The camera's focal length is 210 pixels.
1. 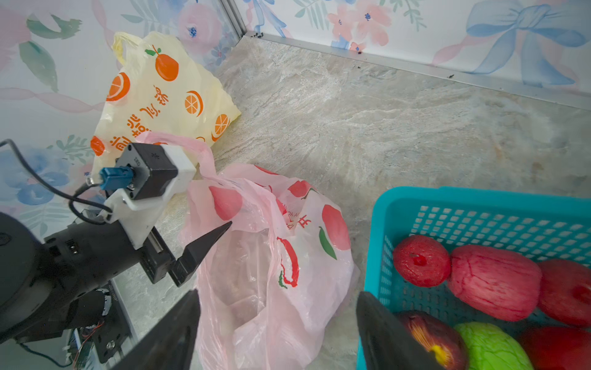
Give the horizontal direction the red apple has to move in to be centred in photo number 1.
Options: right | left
left
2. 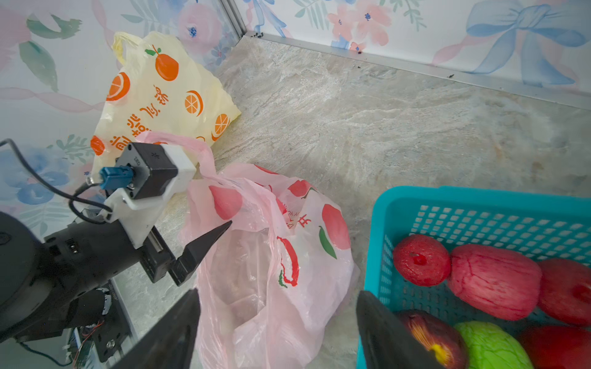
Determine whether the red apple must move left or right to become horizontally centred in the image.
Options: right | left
left
